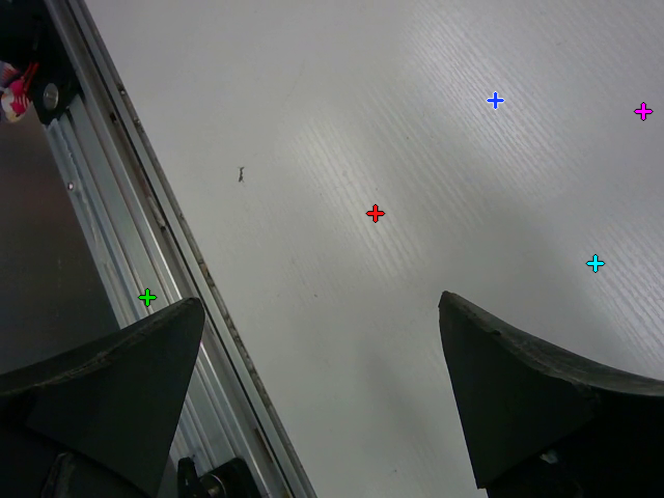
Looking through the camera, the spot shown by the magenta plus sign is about 0.20 meters away.
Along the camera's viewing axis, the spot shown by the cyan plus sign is 0.21 meters out.
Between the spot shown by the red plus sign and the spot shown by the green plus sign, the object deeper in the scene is the spot shown by the green plus sign.
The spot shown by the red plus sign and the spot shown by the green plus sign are 0.24 meters apart.
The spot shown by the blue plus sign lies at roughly 0.23 meters from the camera.
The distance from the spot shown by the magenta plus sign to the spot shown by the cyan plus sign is 0.08 meters.
